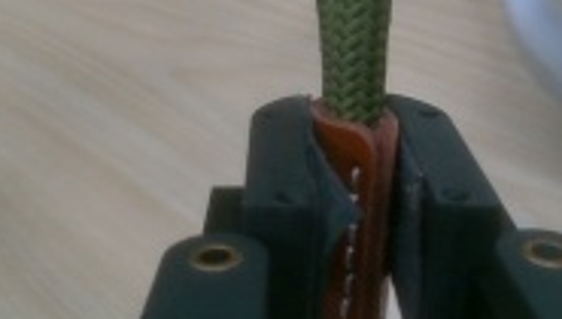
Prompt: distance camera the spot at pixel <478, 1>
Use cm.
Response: 27.2 cm

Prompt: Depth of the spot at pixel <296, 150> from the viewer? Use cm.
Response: 7.5 cm

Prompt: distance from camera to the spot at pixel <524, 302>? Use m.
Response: 0.063 m

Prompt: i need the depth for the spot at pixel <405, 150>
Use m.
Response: 0.078 m

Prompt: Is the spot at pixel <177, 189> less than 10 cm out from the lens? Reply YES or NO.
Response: NO

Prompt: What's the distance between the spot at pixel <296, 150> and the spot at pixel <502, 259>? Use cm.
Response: 2.5 cm

